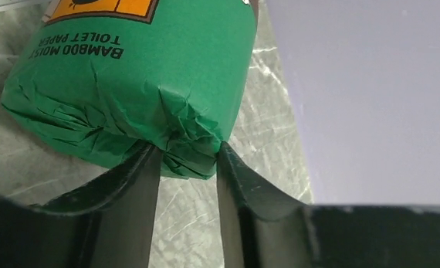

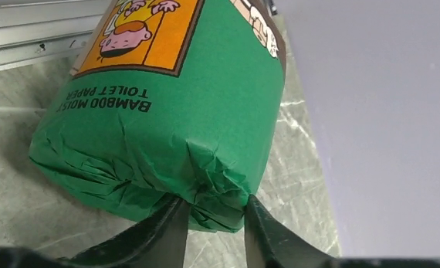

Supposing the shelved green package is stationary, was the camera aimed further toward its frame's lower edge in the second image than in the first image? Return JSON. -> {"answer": "no"}
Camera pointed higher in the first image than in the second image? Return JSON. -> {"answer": "no"}
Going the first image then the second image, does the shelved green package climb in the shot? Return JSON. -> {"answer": "no"}
